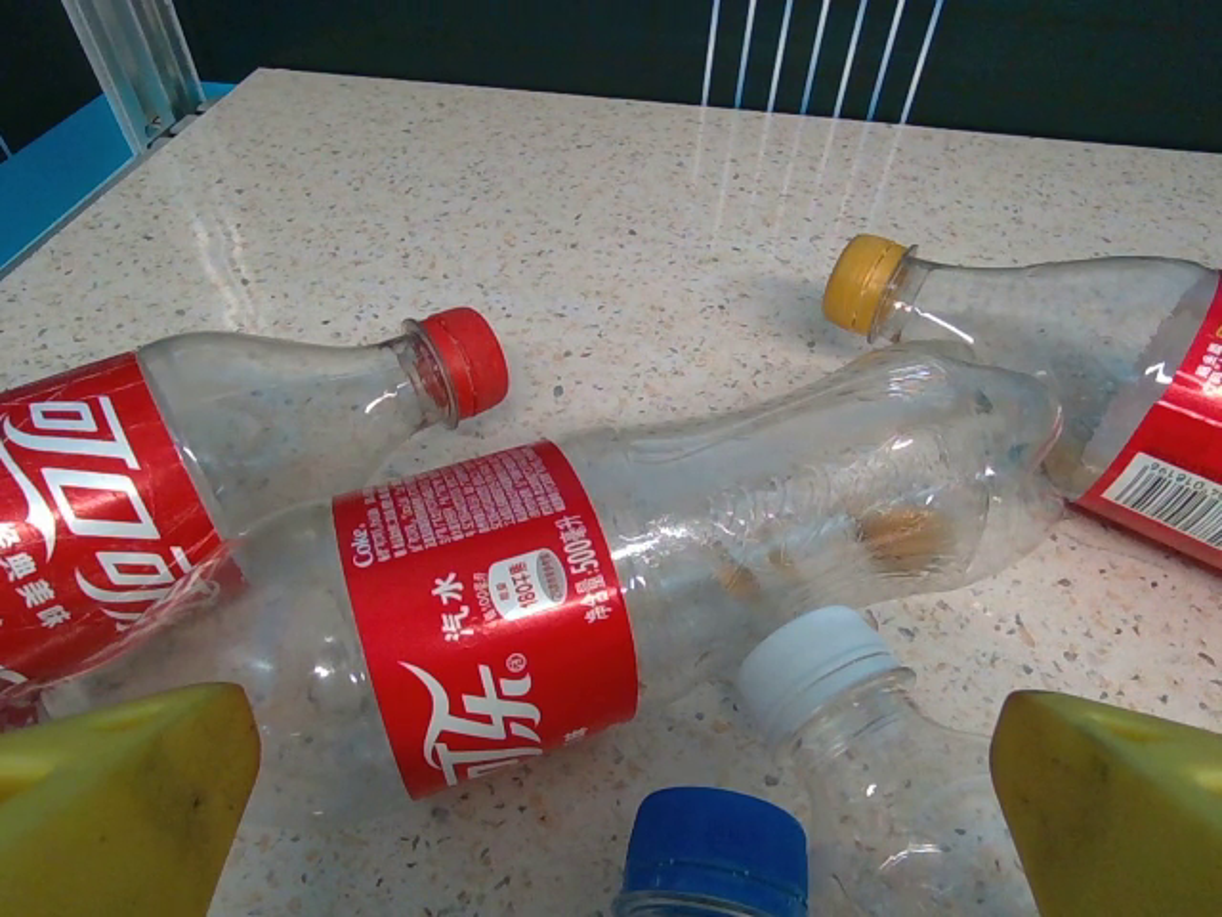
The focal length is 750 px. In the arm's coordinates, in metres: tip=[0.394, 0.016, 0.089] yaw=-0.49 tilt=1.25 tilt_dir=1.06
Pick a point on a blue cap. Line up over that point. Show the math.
Blue cap: at (718, 845)
Where the gripper would land: (599, 898)
Offset right in the image ≈ 0.018 m
Offset up in the image ≈ -0.003 m
Image right, in the arm's axes = (cos(yaw), sin(yaw)) = (cos(-0.49), sin(-0.49)) = (0.882, -0.471)
Image up, in the arm's axes = (-sin(yaw), cos(yaw)) = (0.471, 0.882)
Move = offset right * image right + offset up * image up = 0.018 * (0.882, -0.471) + (-0.003) * (0.471, 0.882) = (0.014, -0.011) m
Goal = tip + move = (0.394, 0.016) + (0.014, -0.011) = (0.408, 0.005) m
Length of the move = sqrt(0.014^2 + (-0.011)^2) = 0.018 m
Already lined up (within 0.02 m)? 0.018 < 0.02, so yes
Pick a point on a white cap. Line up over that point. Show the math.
White cap: at (825, 650)
Where the gripper would land: (599, 898)
Offset right in the image ≈ 0.042 m
Offset up in the image ≈ 0.032 m
Image right, in the arm's axes = (cos(yaw), sin(yaw)) = (cos(-0.49), sin(-0.49)) = (0.882, -0.471)
Image up, in the arm's axes = (-sin(yaw), cos(yaw)) = (0.471, 0.882)
Move = offset right * image right + offset up * image up = 0.042 * (0.882, -0.471) + 0.032 * (0.471, 0.882) = (0.052, 0.008) m
Goal = tip + move = (0.394, 0.016) + (0.052, 0.008) = (0.446, 0.024) m
Length of the move = sqrt(0.052^2 + 0.008^2) = 0.053 m
Already lined up (within 0.02 m)? 0.053 >= 0.02, so no
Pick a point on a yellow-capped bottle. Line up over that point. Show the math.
Yellow-capped bottle: at (1135, 383)
Where the gripper would land: (599, 898)
Offset right in the image ≈ 0.127 m
Offset up in the image ≈ 0.100 m
Image right, in the arm's axes = (cos(yaw), sin(yaw)) = (cos(-0.49), sin(-0.49)) = (0.882, -0.471)
Image up, in the arm's axes = (-sin(yaw), cos(yaw)) = (0.471, 0.882)
Move = offset right * image right + offset up * image up = 0.127 * (0.882, -0.471) + 0.100 * (0.471, 0.882) = (0.159, 0.028) m
Goal = tip + move = (0.394, 0.016) + (0.159, 0.028) = (0.553, 0.044) m
Length of the move = sqrt(0.159^2 + 0.028^2) = 0.161 m
Already lined up (within 0.02 m)? 0.161 >= 0.02, so no
